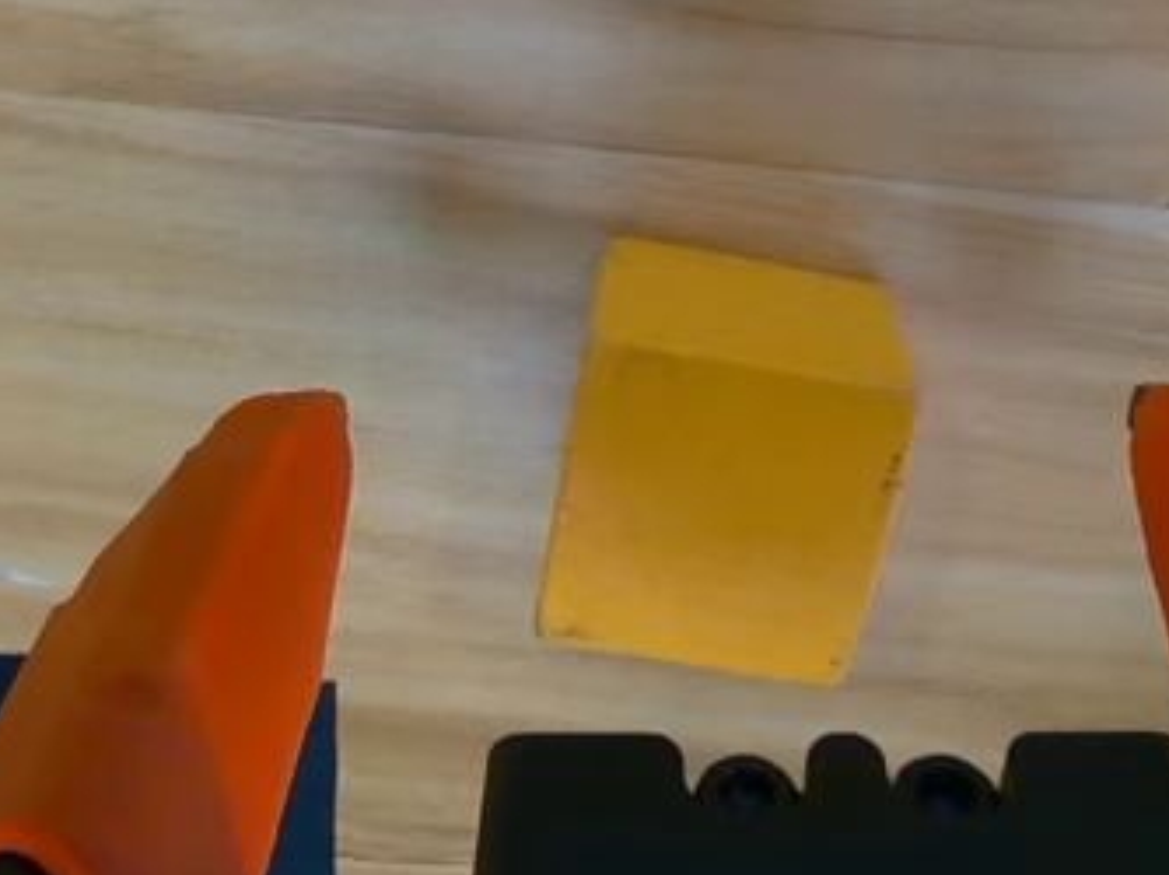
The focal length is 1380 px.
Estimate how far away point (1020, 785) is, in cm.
8.0
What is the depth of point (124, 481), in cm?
20.0
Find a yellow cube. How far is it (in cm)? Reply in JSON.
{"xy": [726, 460], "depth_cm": 15.6}
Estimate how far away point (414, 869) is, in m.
0.226
